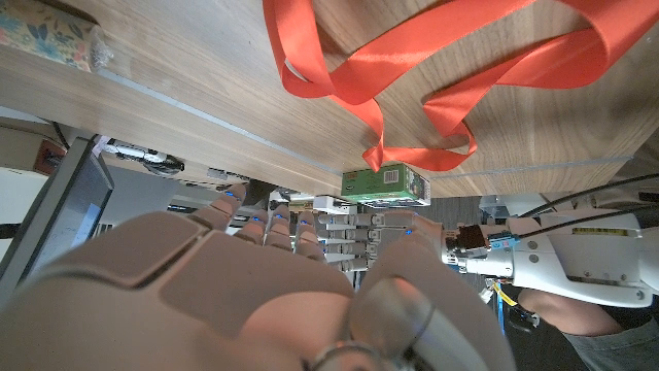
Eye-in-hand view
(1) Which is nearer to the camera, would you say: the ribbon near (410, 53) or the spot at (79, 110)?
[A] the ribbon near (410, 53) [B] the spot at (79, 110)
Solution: [A]
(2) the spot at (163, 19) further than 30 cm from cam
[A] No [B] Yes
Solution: [A]
